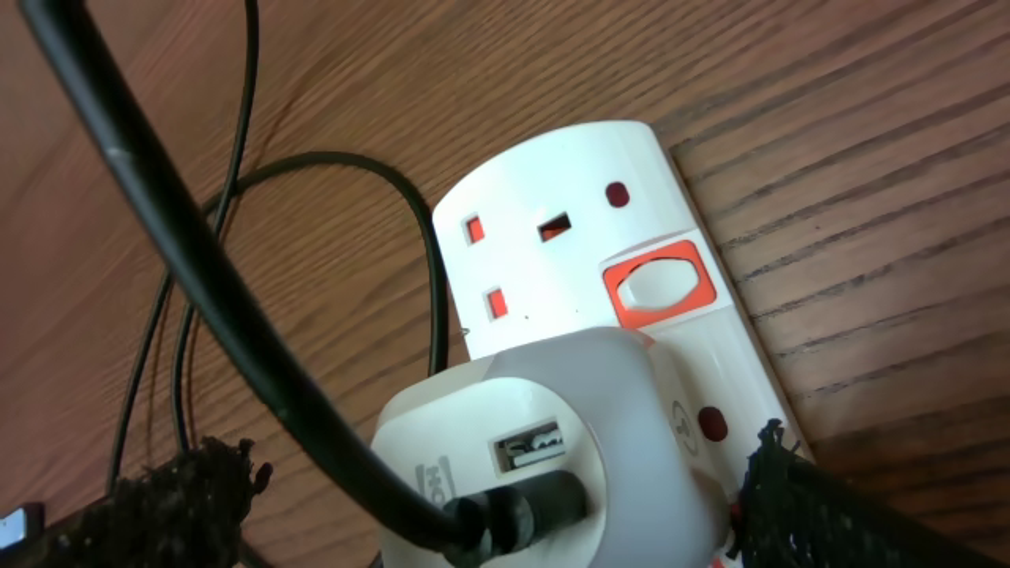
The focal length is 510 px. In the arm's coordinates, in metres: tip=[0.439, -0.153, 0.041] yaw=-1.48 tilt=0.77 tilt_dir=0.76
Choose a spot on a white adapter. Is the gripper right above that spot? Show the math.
White adapter: pixel (521, 459)
Spot straight below the gripper: (499, 469)
Error right in the image ~ 0.007 m
Error up in the image ~ 0.003 m
Image right, in the arm's axes = (cos(yaw), sin(yaw)) = (cos(-1.48), sin(-1.48)) = (0.091, -0.996)
Image up, in the arm's axes = (-sin(yaw), cos(yaw)) = (0.996, 0.091)
Move = error right * image right + error up * image up = 0.007 * (0.091, -0.996) + 0.003 * (0.996, 0.091) = (0.004, -0.007) m
Target = tip + move = (0.439, -0.153) + (0.004, -0.007) = (0.443, -0.160) m
Length of the move = sqrt(0.004**2 + (-0.007)**2) = 0.008 m
Lined up (within 0.02 m)? 0.008 < 0.02, so yes
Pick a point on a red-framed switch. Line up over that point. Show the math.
Red-framed switch: pixel (660, 287)
Spot straight below the gripper: (499, 469)
Error right in the image ~ 0.023 m
Error up in the image ~ 0.036 m
Image right, in the arm's axes = (cos(yaw), sin(yaw)) = (cos(-1.48), sin(-1.48)) = (0.091, -0.996)
Image up, in the arm's axes = (-sin(yaw), cos(yaw)) = (0.996, 0.091)
Move = error right * image right + error up * image up = 0.023 * (0.091, -0.996) + 0.036 * (0.996, 0.091) = (0.038, -0.020) m
Target = tip + move = (0.439, -0.153) + (0.038, -0.020) = (0.477, -0.173) m
Length of the move = sqrt(0.038**2 + (-0.020)**2) = 0.043 m
Lined up before moving (within 0.02 m)? 0.043 >= 0.02, so no
